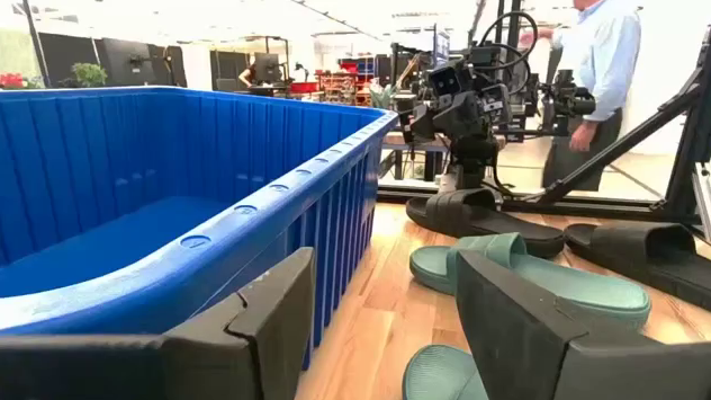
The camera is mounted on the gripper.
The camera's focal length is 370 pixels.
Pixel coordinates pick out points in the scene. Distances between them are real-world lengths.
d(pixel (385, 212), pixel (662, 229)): 425 mm
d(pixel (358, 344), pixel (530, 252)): 304 mm
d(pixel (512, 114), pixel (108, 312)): 572 mm
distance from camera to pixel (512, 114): 550 mm
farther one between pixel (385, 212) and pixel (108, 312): pixel (385, 212)
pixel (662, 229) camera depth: 463 mm
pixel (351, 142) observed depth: 309 mm
